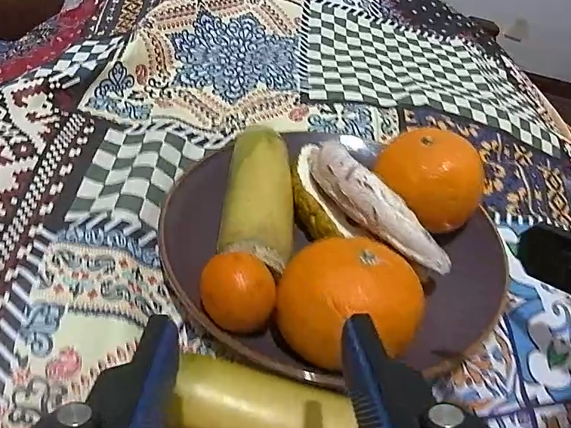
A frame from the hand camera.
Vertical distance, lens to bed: 19.3 centimetres
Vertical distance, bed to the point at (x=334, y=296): 5.0 centimetres
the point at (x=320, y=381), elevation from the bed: 2.3 centimetres
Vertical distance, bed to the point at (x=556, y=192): 1.6 centimetres
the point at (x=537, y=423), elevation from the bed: 1.6 centimetres
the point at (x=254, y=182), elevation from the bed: 2.5 centimetres
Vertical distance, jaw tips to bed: 7.5 centimetres
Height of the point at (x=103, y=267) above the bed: 0.0 centimetres
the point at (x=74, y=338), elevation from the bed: 0.0 centimetres
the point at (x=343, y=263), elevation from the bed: 5.3 centimetres
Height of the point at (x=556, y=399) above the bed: 1.7 centimetres
